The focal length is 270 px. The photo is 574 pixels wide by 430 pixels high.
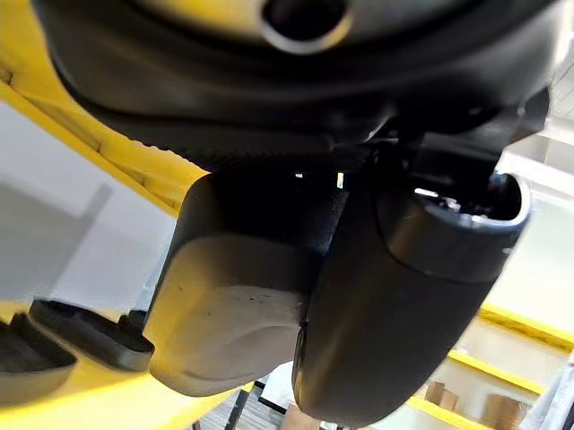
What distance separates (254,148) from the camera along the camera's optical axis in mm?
62

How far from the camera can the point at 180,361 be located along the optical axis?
0.425 feet

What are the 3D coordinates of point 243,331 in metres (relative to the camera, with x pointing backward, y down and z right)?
(-0.107, 0.041, -0.022)

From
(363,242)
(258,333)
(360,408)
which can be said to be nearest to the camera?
(363,242)

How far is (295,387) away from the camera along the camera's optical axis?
0.097 m

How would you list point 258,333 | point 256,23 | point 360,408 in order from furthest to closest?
point 258,333 → point 360,408 → point 256,23

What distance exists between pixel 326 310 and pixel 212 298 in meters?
0.043

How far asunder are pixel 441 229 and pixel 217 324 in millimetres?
88

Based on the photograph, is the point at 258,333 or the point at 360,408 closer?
the point at 360,408

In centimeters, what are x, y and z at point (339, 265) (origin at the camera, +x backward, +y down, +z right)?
(-7.2, 1.0, 1.1)

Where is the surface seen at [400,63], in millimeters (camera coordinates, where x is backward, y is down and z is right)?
(-45, -28, 17)

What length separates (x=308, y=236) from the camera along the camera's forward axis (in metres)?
0.092

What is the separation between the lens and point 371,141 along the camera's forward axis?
65 millimetres

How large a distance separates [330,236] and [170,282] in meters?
0.062

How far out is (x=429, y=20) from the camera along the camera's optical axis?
0.135ft

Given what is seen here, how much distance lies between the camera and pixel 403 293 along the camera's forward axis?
6.1 centimetres

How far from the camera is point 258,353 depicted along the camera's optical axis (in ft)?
0.421

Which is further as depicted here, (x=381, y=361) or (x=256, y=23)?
(x=381, y=361)

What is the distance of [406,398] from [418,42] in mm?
96

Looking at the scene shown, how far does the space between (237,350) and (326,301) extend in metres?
0.067

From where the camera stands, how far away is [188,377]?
14.1 centimetres

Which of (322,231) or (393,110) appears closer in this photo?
(393,110)

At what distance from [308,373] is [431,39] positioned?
0.091 m
